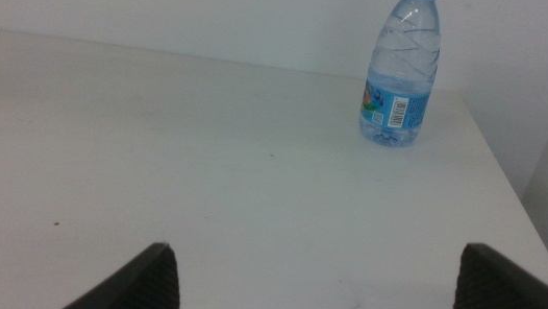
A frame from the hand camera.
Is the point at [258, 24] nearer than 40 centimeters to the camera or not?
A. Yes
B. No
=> B. No
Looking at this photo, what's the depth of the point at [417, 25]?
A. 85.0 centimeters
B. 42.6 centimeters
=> B. 42.6 centimeters
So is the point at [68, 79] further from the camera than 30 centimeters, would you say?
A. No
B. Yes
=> B. Yes
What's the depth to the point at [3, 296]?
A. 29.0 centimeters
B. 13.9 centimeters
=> A. 29.0 centimeters
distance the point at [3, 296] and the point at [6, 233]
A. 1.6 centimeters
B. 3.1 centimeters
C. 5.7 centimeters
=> C. 5.7 centimeters
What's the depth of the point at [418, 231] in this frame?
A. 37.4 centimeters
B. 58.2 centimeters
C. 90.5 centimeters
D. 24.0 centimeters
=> A. 37.4 centimeters
